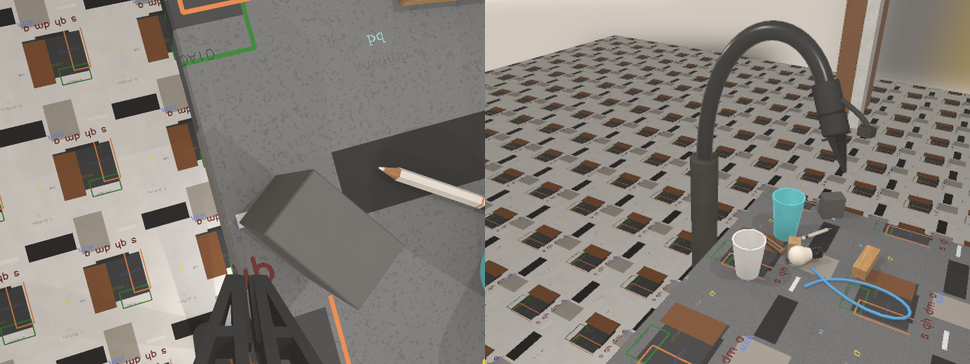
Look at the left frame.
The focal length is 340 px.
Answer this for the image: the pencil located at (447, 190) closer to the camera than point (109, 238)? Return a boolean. True
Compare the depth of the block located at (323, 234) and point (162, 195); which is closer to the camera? The block located at (323, 234)
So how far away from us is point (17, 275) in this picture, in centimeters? 98.8 centimeters
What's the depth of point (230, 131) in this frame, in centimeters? 21.2 centimeters
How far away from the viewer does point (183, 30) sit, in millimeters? 208 millimeters
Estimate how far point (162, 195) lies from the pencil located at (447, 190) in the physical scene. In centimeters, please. 93.8 centimeters
